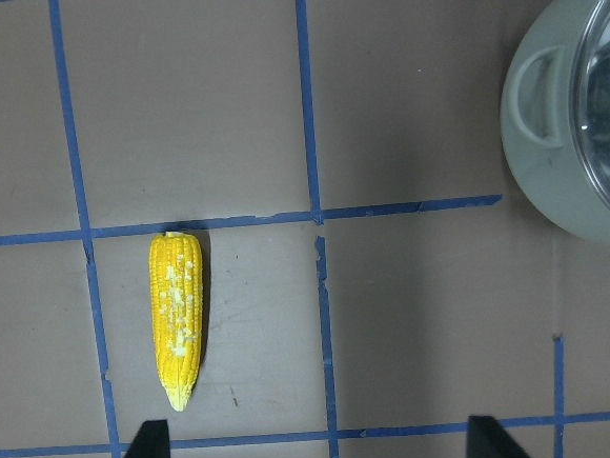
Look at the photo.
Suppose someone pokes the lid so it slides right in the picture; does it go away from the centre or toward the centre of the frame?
away from the centre

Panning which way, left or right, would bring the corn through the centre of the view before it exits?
left

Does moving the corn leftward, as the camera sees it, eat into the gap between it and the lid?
no

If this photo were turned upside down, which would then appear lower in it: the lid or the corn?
the lid

